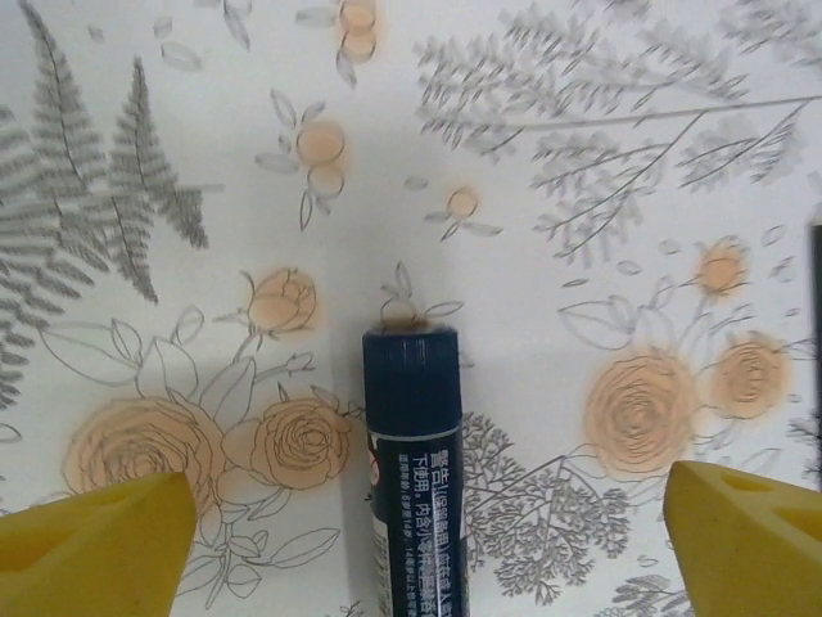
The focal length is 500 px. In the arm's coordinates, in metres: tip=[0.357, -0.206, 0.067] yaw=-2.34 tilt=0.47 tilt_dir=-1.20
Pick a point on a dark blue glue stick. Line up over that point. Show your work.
Dark blue glue stick: pixel (409, 363)
Going straight down, the gripper lands at: (397, 444)
Error right in the image ≈ 0.003 m
Error up in the image ≈ 0.020 m
Image right, in the arm's axes = (cos(yaw), sin(yaw)) = (cos(-2.34), sin(-2.34)) = (-0.696, -0.718)
Image up, in the arm's axes = (-sin(yaw), cos(yaw)) = (0.718, -0.696)
Move = error right * image right + error up * image up = 0.003 * (-0.696, -0.718) + 0.020 * (0.718, -0.696) = (0.012, -0.016) m
Goal = tip + move = (0.357, -0.206) + (0.012, -0.016) = (0.369, -0.222) m
Distance to move = sqrt(0.012^2 + (-0.016)^2) = 0.02000 m
Lined up before the move (within 0.02 m)? 0.02000 >= 0.02, so no
